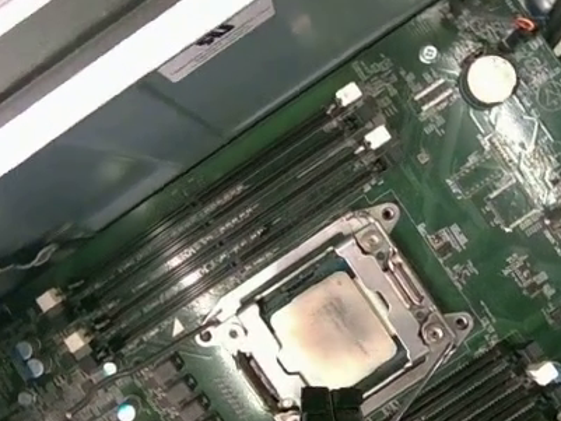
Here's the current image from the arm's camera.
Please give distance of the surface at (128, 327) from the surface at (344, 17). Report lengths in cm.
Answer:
Approx. 15.6 centimeters
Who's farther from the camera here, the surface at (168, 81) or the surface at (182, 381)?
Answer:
The surface at (182, 381)
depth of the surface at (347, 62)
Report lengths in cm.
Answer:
Approx. 23.4 centimeters
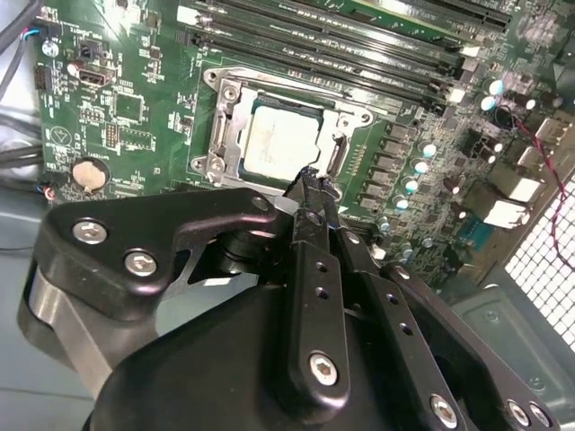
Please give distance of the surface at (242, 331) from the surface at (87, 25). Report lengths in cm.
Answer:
Approx. 19.5 centimeters
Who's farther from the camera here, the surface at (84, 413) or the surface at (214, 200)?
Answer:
The surface at (84, 413)
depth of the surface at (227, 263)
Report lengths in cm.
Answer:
Approx. 10.6 centimeters
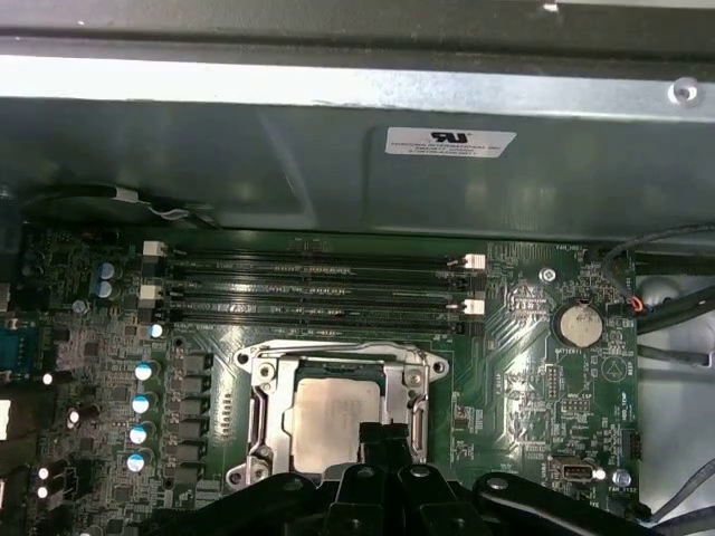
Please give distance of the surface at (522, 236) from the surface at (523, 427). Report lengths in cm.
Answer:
Approx. 9.1 centimeters
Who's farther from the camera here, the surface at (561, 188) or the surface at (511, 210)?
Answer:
The surface at (511, 210)
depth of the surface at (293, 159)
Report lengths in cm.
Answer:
Approx. 12.7 centimeters
